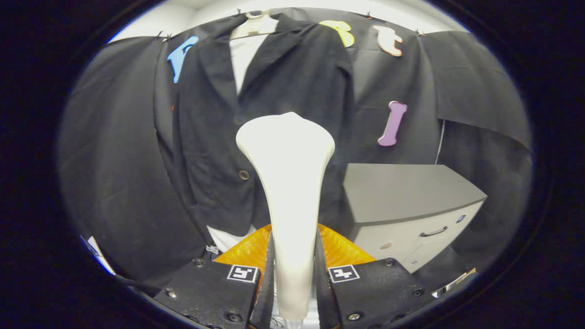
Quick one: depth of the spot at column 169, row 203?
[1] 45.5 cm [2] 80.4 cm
[2] 80.4 cm
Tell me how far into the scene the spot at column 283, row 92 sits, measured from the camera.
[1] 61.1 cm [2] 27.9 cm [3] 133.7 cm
[2] 27.9 cm
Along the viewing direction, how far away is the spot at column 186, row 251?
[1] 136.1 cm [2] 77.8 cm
[2] 77.8 cm
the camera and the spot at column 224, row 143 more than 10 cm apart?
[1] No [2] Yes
[2] Yes
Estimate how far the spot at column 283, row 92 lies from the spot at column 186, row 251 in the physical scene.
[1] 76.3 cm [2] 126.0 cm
[2] 126.0 cm
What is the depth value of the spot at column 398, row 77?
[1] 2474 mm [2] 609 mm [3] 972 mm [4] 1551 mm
[2] 609 mm
